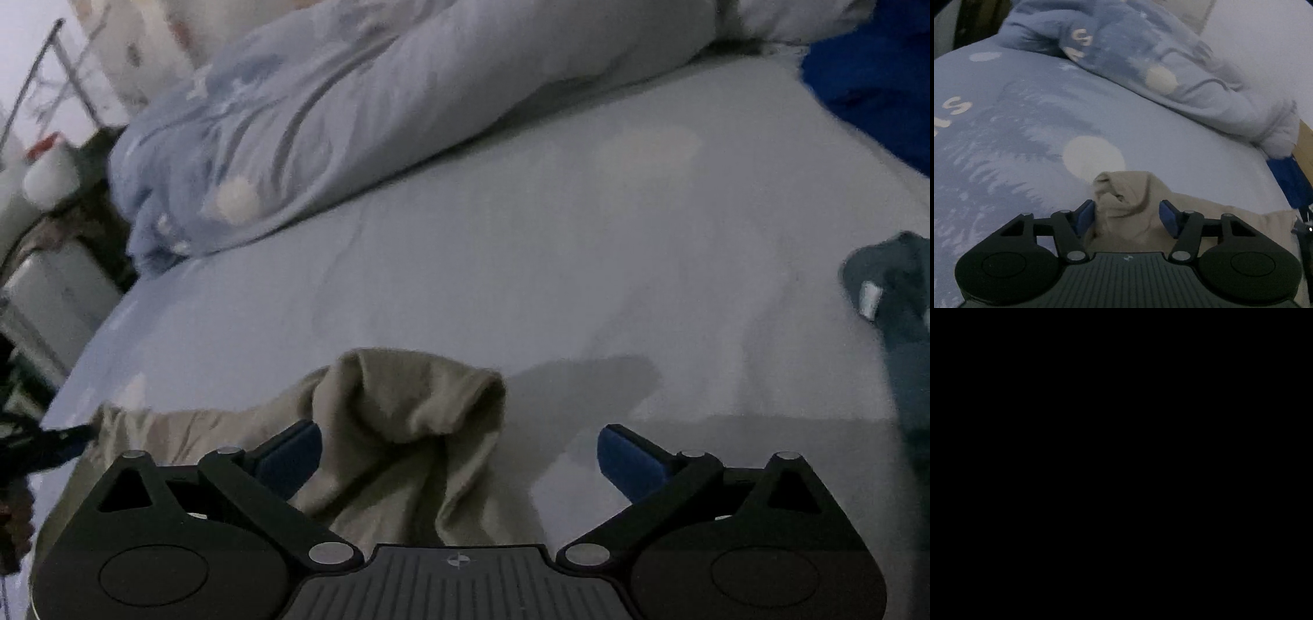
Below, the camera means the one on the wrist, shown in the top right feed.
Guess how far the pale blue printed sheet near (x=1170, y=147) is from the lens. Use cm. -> 31.0 centimetres
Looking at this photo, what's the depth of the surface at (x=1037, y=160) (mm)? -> 171 millimetres
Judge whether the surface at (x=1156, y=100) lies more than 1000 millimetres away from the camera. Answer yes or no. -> no
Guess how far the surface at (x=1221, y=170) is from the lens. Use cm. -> 34.5 centimetres
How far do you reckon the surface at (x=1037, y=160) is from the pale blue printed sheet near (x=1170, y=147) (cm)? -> 22.2 centimetres
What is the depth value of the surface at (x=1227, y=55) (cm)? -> 83.7 centimetres
